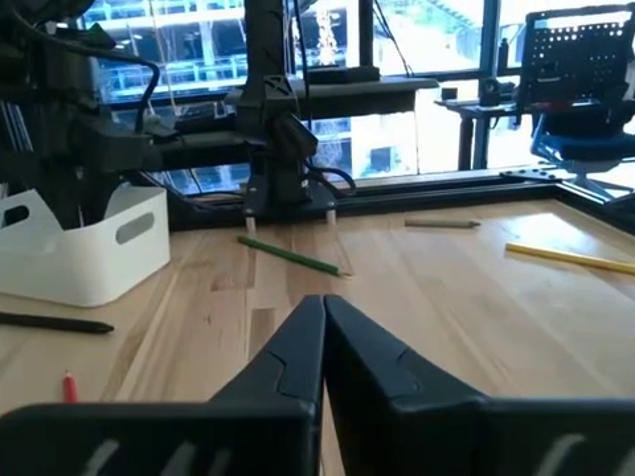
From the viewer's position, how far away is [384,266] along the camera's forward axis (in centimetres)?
44.3

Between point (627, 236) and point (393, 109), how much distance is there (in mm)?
564

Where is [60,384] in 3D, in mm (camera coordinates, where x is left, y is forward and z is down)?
(183, 291, 104)

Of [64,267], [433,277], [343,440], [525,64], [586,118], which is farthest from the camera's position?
[586,118]

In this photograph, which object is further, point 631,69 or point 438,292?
point 631,69

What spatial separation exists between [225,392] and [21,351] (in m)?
0.359

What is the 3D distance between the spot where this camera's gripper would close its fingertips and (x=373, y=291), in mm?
290

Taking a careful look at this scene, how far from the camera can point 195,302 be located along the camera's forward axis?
1.281 ft

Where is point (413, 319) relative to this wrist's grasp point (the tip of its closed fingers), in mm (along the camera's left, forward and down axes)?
(-74, 241, 47)

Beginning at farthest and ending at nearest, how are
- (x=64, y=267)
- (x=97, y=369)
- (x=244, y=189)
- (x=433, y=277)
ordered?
1. (x=244, y=189)
2. (x=433, y=277)
3. (x=64, y=267)
4. (x=97, y=369)

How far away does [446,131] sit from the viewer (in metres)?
3.428

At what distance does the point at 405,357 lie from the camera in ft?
0.238

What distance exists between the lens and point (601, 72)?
210.5cm

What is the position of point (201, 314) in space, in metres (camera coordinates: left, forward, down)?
(0.103, 0.372, 0.067)

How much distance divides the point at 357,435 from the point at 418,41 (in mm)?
3711

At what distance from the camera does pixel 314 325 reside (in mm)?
85

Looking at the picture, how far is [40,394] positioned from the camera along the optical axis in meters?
0.281

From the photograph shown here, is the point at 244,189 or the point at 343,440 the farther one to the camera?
the point at 244,189

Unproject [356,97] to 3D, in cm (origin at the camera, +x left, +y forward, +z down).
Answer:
(-8.1, 91.4, -29.8)

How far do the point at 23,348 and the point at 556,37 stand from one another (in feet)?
7.805

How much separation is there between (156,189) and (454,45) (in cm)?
347.0

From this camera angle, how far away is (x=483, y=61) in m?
3.409

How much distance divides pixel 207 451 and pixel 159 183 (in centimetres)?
54.8

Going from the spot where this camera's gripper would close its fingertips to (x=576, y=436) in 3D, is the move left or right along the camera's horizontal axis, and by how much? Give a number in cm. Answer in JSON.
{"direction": "right", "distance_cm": 1.9}

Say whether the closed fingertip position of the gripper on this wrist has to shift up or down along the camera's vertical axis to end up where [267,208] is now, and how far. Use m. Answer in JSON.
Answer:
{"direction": "up", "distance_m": 0.058}

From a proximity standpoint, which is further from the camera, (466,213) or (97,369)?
(466,213)

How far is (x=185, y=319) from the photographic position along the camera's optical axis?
0.364 metres
